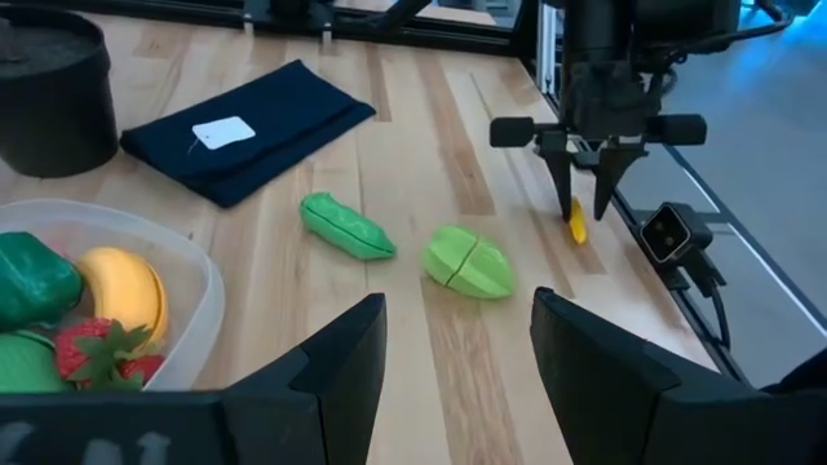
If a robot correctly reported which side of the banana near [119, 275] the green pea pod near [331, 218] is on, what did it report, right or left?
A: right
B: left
A

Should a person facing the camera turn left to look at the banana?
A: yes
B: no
B

